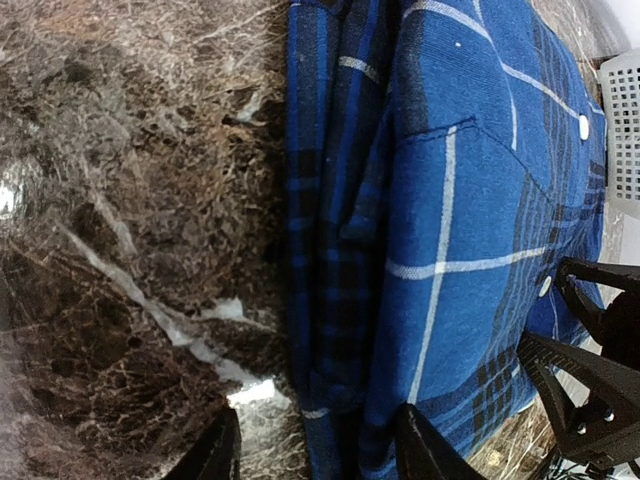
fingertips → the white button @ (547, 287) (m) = 0.167
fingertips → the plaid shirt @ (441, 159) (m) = 0.080
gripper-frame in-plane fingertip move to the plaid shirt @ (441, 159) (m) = right by 0.027; up by 0.074
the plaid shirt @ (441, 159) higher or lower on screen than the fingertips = higher
